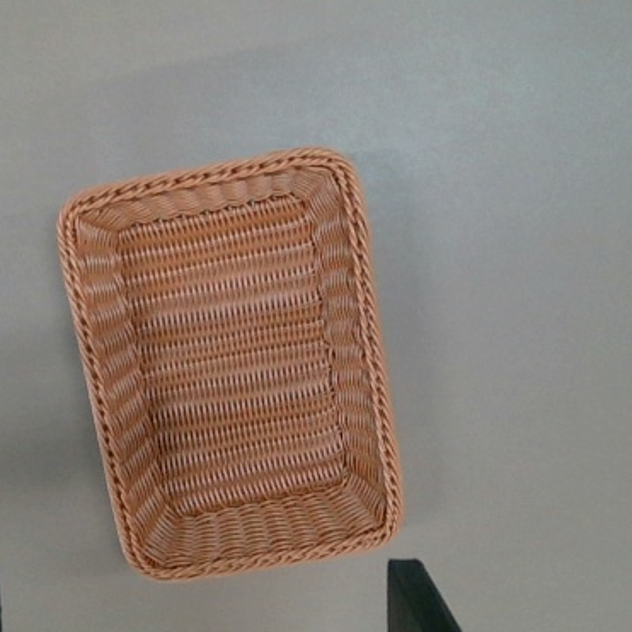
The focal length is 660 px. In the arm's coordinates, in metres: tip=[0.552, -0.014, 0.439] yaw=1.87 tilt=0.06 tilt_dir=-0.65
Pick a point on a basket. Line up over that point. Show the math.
Basket: at (224, 304)
Spot straight below the gripper: (242, 327)
Offset right in the image ≈ -0.017 m
Offset up in the image ≈ 0.022 m
Image right, in the arm's axes = (cos(yaw), sin(yaw)) = (cos(1.87), sin(1.87)) = (-0.295, 0.956)
Image up, in the arm's axes = (-sin(yaw), cos(yaw)) = (-0.956, -0.295)
Move = offset right × image right + offset up × image up = -0.017 × (-0.295, 0.956) + 0.022 × (-0.956, -0.295) = (-0.016, -0.023) m
New position = tip + move = (0.552, -0.014) + (-0.016, -0.023) = (0.536, -0.037) m
Length of the move = √((-0.016)² + (-0.023)²) = 0.028 m
Already lined up (within 0.02 m)? 0.028 ≥ 0.02, so no
